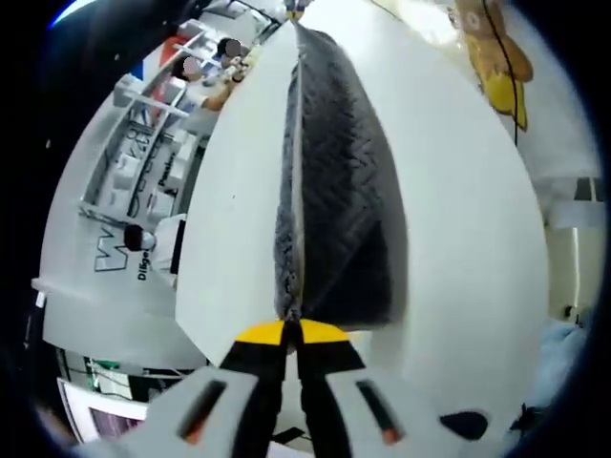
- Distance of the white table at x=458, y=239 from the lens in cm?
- Close to 15.4 cm.
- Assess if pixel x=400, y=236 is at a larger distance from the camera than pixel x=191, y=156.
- no
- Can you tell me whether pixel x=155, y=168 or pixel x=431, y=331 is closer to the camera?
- Going with pixel x=431, y=331.
